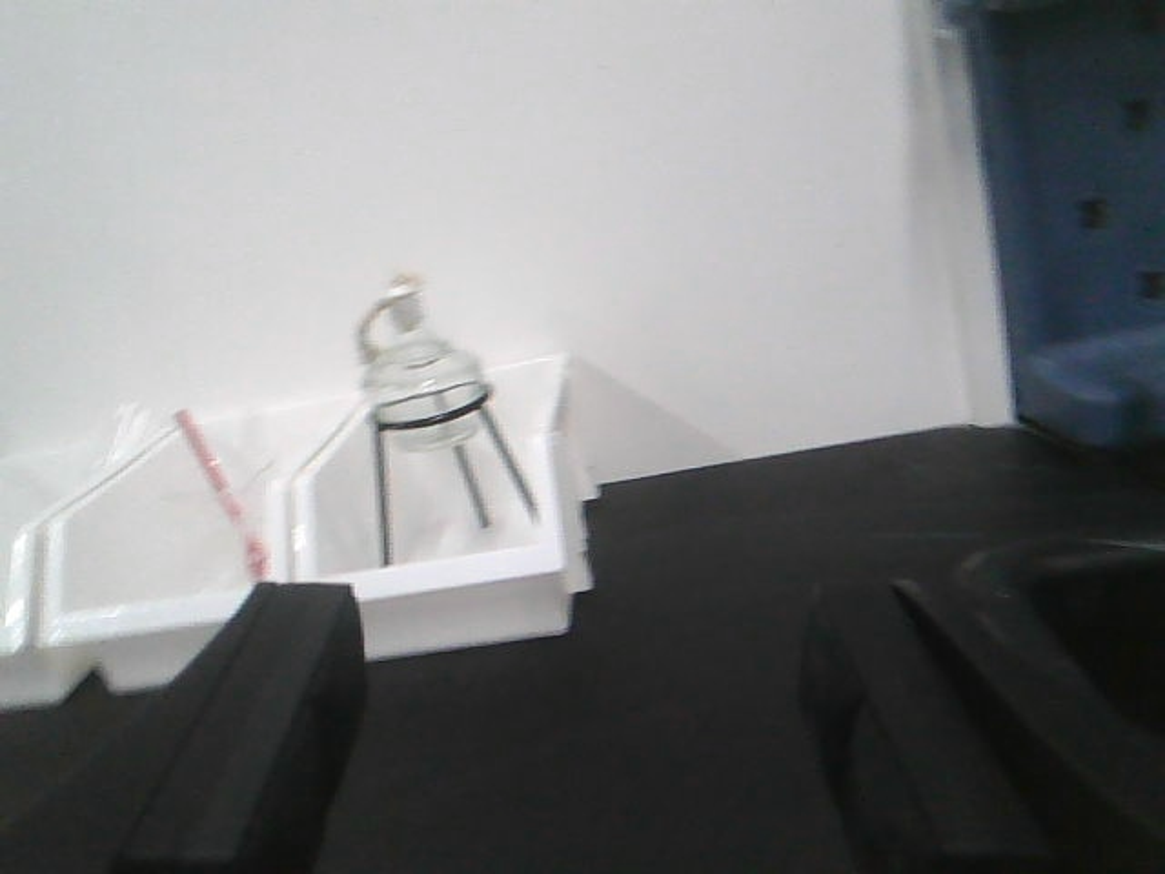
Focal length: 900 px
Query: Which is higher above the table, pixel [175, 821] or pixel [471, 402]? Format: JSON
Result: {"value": "pixel [175, 821]"}
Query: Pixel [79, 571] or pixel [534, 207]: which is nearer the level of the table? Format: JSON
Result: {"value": "pixel [79, 571]"}
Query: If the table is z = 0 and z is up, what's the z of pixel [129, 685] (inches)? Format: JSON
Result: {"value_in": 0.0}
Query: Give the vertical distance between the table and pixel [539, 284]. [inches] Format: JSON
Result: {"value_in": 6.4}
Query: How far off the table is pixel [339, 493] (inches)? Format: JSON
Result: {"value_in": 3.4}
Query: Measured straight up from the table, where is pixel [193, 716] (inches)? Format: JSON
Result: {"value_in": 9.7}
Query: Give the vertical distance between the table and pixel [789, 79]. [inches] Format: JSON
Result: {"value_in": 10.8}
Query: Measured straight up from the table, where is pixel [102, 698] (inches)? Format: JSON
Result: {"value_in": 0.0}
